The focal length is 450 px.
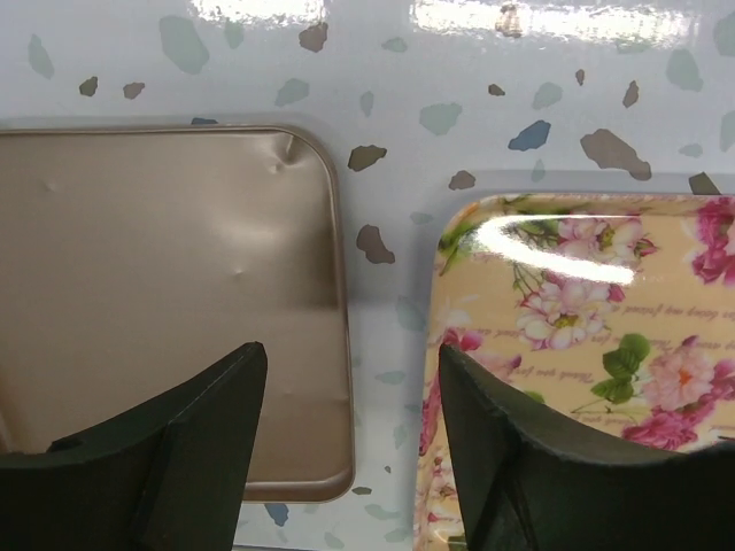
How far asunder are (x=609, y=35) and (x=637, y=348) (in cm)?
12.6

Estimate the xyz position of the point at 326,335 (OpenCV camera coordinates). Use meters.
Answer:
(-0.021, 0.025, 0.198)

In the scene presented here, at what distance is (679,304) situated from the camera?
18.6cm

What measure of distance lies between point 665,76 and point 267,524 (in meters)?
0.28

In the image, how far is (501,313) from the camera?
0.19 m

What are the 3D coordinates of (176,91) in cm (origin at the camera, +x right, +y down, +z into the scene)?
(-7.3, -6.9, 16.4)

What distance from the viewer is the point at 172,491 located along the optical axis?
0.255ft

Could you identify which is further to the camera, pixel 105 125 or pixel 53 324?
pixel 53 324

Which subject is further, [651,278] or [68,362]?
[68,362]

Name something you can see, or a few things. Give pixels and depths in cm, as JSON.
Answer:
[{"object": "floral lid", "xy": [597, 344], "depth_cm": 19.4}, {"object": "brown tray", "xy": [161, 299], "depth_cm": 19.4}]

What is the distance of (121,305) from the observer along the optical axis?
19.6cm

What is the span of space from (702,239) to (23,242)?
278 millimetres

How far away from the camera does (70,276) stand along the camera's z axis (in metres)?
0.19

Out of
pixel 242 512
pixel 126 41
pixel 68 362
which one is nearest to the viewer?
pixel 126 41

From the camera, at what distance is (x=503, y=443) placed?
0.258ft

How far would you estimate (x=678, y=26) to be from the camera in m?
0.15

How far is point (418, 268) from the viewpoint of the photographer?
18.7cm

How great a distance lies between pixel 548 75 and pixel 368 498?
0.22 m
